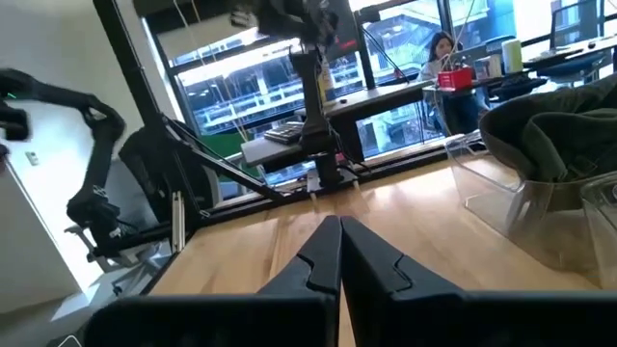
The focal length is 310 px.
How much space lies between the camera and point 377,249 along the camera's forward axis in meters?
0.08

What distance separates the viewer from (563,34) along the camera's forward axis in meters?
3.44

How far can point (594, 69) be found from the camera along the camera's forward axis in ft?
8.51

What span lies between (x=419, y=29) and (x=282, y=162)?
3219 millimetres

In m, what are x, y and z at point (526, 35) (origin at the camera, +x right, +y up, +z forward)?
(2.423, 1.594, 3.520)

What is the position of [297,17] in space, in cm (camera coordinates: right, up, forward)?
(-2.8, 25.8, 50.9)

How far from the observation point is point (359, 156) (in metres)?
1.20

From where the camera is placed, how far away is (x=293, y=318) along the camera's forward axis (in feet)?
0.11

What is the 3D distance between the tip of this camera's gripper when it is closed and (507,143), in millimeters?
276

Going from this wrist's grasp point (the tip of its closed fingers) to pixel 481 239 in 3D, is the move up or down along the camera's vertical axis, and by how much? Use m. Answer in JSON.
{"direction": "down", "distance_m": 0.070}

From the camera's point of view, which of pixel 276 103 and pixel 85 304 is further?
pixel 276 103

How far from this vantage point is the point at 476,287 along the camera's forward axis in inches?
13.59

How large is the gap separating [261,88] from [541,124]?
3683mm

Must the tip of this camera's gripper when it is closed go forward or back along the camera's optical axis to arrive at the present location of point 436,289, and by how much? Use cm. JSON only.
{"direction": "back", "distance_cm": 5.0}

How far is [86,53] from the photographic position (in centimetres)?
295.7

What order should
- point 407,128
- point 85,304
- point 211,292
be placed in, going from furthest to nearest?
1. point 407,128
2. point 85,304
3. point 211,292

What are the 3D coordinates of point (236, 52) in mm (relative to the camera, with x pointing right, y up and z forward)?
(-913, 1438, 3652)

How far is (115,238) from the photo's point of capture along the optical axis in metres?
0.83

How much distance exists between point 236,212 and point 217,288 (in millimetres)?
322

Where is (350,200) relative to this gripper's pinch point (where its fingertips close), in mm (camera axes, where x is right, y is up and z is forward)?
(70, -38, 592)

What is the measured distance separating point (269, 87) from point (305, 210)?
3.26 metres

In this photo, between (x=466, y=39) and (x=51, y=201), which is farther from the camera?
(x=466, y=39)

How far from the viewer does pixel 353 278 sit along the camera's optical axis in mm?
84

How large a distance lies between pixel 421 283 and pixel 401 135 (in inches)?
137.31

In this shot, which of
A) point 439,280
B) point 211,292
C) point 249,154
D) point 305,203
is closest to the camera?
point 439,280

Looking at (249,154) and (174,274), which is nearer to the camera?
(174,274)

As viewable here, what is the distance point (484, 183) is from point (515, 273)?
4.81 inches
